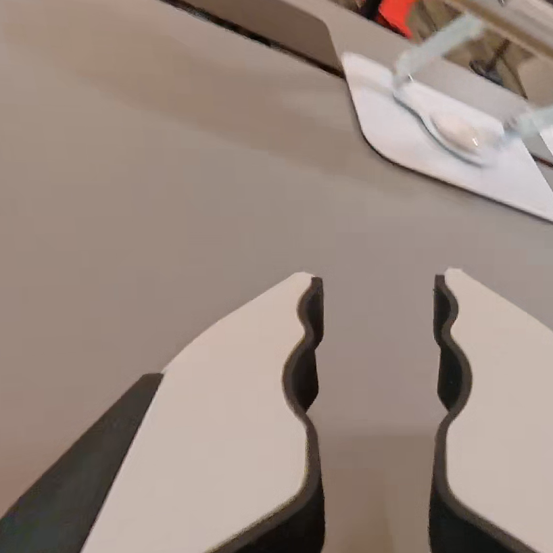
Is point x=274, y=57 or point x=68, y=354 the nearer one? Point x=68, y=354.
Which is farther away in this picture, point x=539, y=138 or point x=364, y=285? Point x=539, y=138.
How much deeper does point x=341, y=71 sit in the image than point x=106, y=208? 22.9 centimetres.
